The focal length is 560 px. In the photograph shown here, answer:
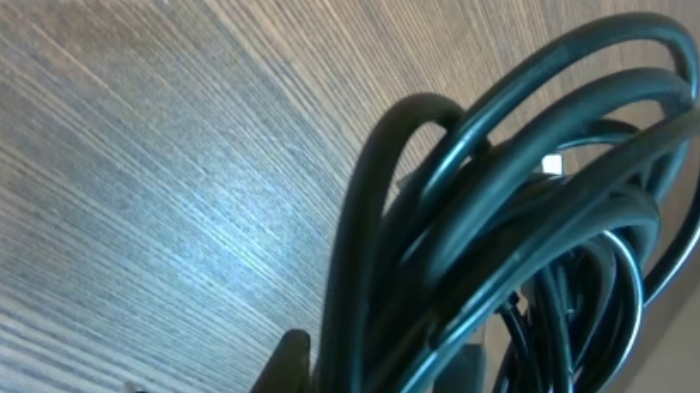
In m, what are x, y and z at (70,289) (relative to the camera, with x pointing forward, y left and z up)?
(0.206, 0.104, -0.035)

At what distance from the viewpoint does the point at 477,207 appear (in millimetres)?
79

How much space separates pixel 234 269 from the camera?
25.4cm

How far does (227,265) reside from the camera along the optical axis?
25.0 cm

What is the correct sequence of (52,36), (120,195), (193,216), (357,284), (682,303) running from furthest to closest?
(682,303) > (193,216) > (120,195) > (52,36) > (357,284)

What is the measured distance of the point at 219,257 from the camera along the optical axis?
0.804 feet

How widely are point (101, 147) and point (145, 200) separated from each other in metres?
0.029

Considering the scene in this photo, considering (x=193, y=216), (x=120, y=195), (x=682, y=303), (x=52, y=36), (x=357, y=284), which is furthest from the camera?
(x=682, y=303)

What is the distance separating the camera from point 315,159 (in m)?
0.256

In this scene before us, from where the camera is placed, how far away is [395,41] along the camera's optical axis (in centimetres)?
25.7

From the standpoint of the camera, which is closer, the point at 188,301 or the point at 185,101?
the point at 185,101

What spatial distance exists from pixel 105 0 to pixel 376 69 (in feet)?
0.409

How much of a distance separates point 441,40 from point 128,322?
0.640 ft

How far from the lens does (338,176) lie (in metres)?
0.271

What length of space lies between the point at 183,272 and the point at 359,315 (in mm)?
181

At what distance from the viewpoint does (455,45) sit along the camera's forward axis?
0.284m

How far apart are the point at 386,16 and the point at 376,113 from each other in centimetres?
4.7

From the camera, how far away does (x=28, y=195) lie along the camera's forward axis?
7.15 inches

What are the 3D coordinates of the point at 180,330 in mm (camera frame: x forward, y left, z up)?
(249, 76, -60)

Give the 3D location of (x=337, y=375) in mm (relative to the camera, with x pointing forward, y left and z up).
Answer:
(70, 2, -22)

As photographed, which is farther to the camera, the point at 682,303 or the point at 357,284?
the point at 682,303

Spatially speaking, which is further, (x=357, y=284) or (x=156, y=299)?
(x=156, y=299)
